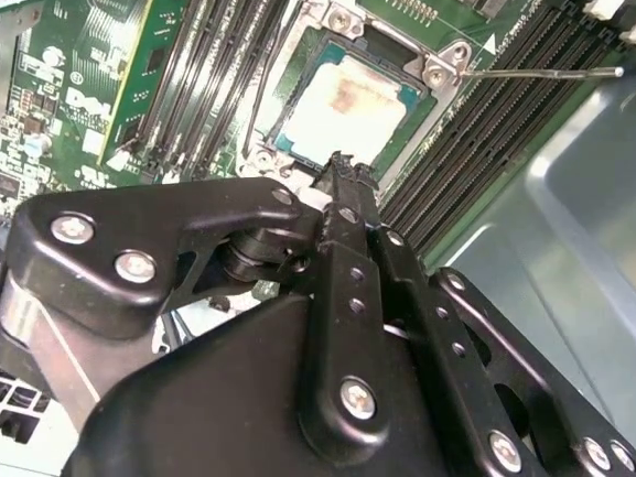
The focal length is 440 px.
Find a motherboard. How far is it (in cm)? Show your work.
Position in the image: (172, 64)
Opposite edges: (8, 101), (582, 101)
Apparent span = 582 − 8 = 574 px
Actual span ≈ 25.6 cm
Depth = focal length × actual span ÷ apparent span = 440 × 25.6 ÷ 574 = 19.6 cm
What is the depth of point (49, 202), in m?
0.071
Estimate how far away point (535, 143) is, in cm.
20.5
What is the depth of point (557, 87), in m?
0.188
